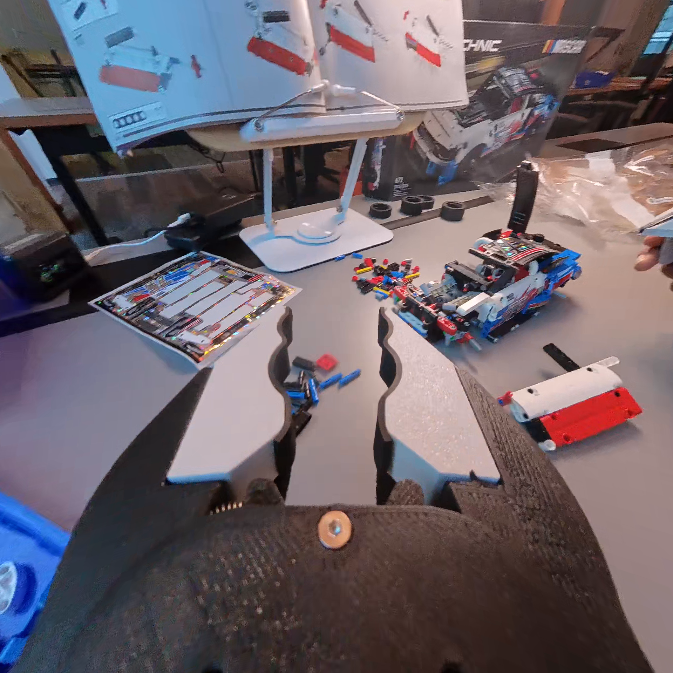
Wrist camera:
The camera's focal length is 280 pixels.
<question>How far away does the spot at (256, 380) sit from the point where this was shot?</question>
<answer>Depth: 0.088 meters.</answer>
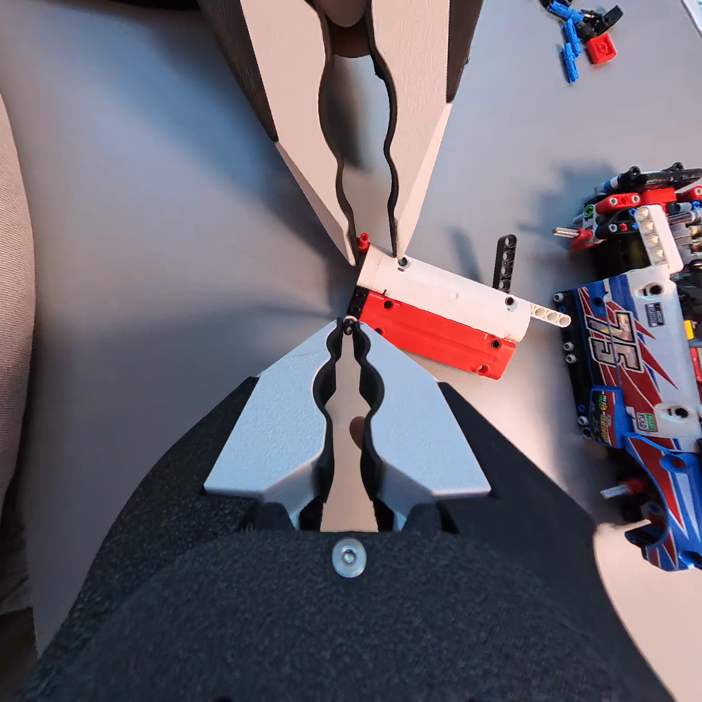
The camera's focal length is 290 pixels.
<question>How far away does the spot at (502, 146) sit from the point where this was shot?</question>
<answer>Depth: 0.193 meters.</answer>
